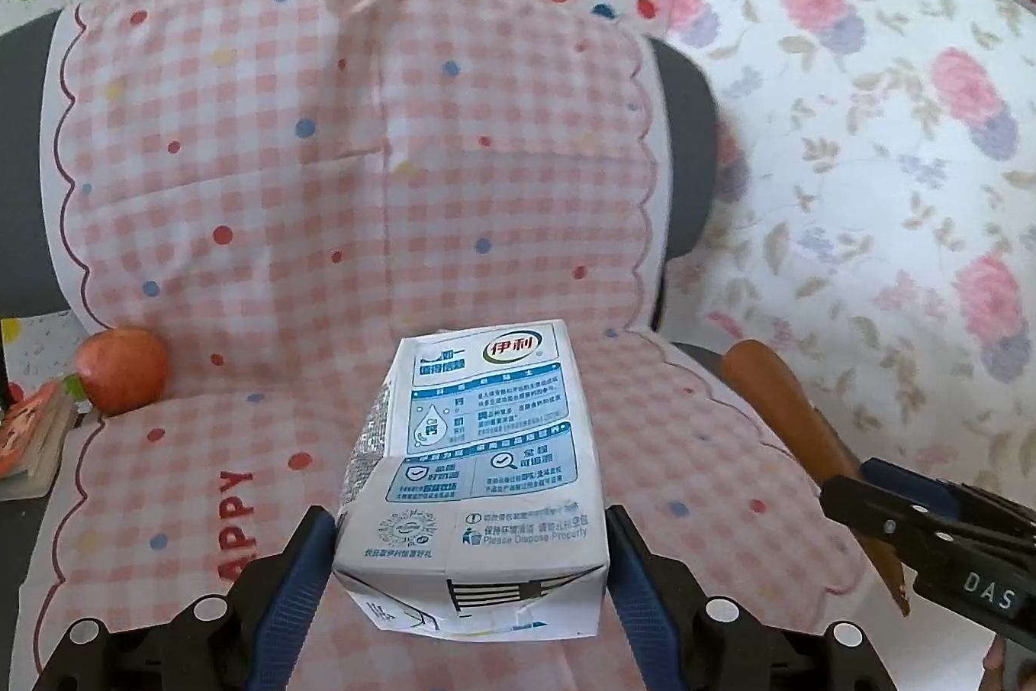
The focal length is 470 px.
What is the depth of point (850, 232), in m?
0.444
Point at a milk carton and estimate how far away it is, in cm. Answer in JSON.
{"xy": [470, 521], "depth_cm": 10.7}
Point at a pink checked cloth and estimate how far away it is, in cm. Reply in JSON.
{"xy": [292, 169], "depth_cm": 29.3}
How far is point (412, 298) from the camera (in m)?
0.408
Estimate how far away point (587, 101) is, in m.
0.369
